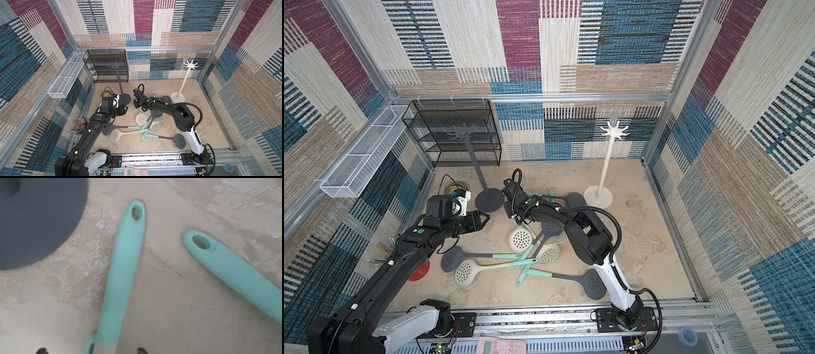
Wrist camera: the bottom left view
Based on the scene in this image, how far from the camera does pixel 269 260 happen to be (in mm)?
194

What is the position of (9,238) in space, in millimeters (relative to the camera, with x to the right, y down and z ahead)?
(-110, -22, 145)

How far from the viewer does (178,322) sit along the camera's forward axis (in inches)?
6.60

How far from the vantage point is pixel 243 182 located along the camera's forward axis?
20.5cm

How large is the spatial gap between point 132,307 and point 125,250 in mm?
42

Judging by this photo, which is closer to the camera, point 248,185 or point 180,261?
point 180,261

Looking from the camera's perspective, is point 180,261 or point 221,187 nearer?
point 180,261

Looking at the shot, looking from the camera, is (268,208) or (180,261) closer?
(180,261)

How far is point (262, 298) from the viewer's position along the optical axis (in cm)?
16.7

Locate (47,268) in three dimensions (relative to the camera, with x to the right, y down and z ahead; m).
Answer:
(-0.078, 0.002, 0.151)

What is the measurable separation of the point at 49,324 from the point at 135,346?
0.221ft

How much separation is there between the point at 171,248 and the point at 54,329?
0.113m

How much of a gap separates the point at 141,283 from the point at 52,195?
10.5 centimetres

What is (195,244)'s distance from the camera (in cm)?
17.2

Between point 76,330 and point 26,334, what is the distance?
0.128 feet

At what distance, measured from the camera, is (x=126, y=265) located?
6.11 inches

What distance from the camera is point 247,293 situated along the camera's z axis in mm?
169

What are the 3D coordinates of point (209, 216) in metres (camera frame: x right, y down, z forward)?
(0.057, -0.042, 0.192)

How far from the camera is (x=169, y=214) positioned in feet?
0.604

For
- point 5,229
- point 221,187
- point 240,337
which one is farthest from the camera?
point 221,187

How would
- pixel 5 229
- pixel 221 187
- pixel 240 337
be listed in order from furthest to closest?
pixel 221 187 → pixel 240 337 → pixel 5 229

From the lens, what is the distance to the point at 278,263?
195 mm

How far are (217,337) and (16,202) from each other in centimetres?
19.3
